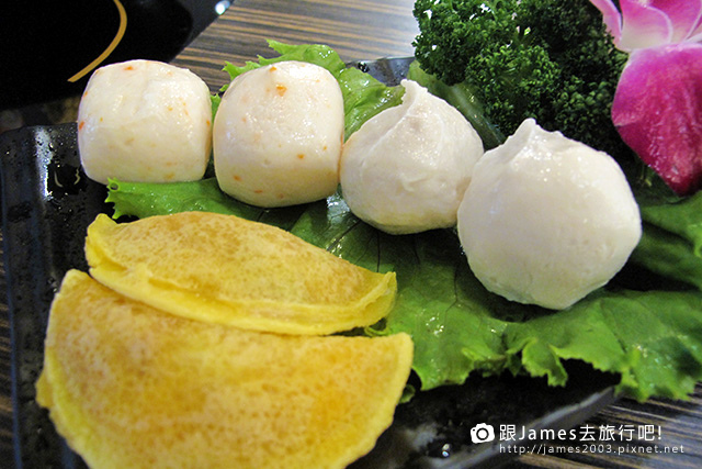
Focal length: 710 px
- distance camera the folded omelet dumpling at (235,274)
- 0.144 meters.
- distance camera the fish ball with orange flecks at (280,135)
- 0.173 meters.
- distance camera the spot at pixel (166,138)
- 0.181 meters.
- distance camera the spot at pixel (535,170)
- 0.147 meters.
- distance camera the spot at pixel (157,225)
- 0.155 meters.
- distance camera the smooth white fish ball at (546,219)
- 0.146 meters.
